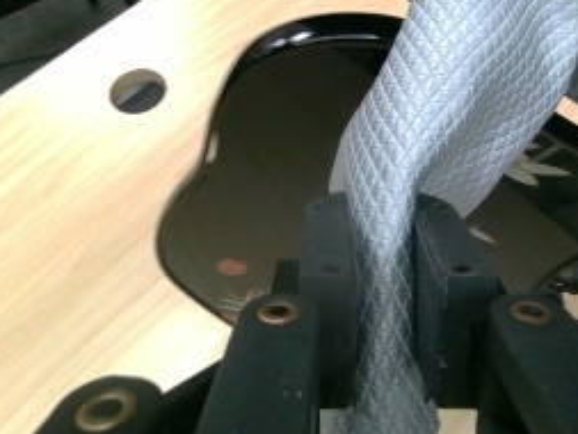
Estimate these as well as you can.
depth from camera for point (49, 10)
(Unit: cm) 141.7 centimeters
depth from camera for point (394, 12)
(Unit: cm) 47.3 centimeters
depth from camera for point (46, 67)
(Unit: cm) 46.0 centimeters
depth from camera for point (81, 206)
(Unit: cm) 39.8 centimeters
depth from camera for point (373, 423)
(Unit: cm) 8.6 centimeters
